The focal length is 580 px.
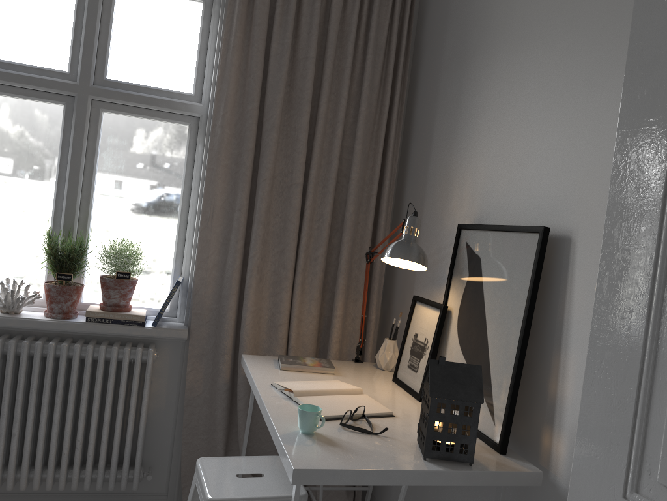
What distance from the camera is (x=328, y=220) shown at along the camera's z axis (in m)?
2.55

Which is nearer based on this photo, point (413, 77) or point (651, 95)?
point (651, 95)

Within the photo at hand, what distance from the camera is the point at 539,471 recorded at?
1444mm

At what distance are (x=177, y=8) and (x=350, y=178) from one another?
108cm

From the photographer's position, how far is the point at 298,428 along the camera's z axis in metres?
1.54

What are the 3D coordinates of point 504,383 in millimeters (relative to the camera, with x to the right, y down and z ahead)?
(469, 371, 1584)

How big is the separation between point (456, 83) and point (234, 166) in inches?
38.4

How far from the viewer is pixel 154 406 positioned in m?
2.53

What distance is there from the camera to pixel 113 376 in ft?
7.73

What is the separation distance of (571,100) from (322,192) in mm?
1231

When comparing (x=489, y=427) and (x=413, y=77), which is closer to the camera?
(x=489, y=427)

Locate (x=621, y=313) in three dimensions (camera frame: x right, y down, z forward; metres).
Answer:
(0.55, 0.12, 1.11)

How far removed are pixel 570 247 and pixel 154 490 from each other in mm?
2056

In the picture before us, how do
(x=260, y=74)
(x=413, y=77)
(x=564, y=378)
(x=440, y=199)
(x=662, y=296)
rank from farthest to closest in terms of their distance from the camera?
(x=413, y=77), (x=260, y=74), (x=440, y=199), (x=564, y=378), (x=662, y=296)

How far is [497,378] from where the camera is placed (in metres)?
1.62

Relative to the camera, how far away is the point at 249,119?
244 cm

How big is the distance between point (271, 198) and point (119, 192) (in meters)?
0.68

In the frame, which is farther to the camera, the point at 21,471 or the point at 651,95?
the point at 21,471

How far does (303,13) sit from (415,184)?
883 mm

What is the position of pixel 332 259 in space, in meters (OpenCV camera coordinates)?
(0.00, 0.05, 2.63)

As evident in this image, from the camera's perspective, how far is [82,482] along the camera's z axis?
8.11 feet

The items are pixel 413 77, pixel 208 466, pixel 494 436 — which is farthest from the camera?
pixel 413 77

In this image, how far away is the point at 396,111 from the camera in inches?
102
